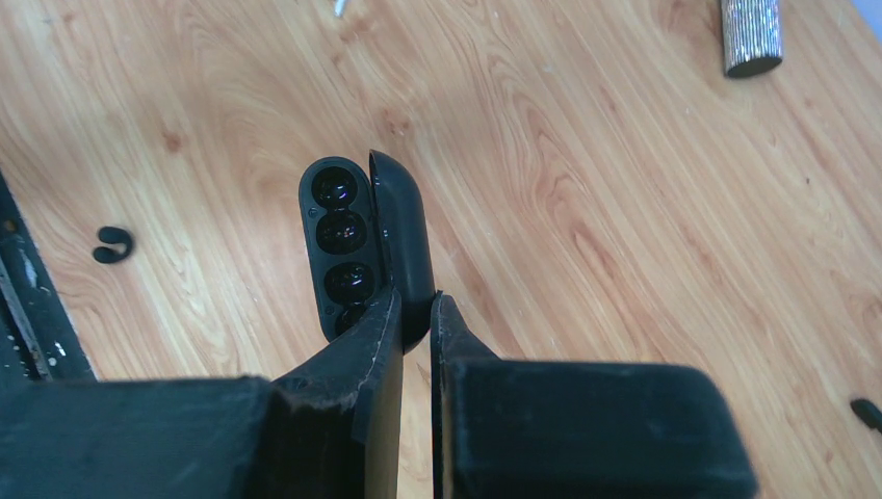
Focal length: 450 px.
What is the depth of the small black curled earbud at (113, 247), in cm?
32.1
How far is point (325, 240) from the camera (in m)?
0.146
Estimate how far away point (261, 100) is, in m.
0.347
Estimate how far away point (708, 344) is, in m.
0.347
